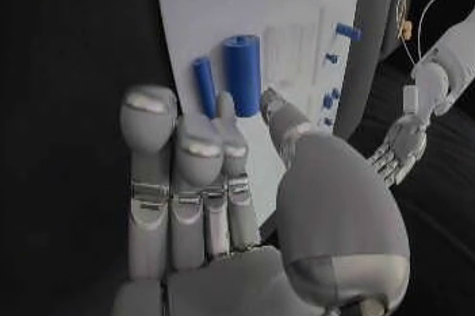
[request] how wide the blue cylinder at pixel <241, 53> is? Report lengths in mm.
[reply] Edge to edge, the blue cylinder at pixel <241, 53> spans 32 millimetres.
